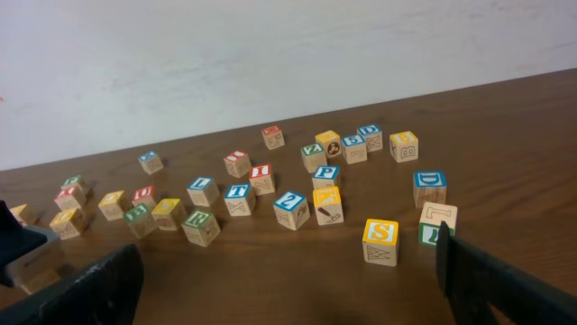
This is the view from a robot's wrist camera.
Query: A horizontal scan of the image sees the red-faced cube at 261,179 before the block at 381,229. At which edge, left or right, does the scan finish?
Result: right
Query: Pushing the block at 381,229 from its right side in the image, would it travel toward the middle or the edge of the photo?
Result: the middle
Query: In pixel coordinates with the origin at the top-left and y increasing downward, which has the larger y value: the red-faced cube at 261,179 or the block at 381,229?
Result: the block
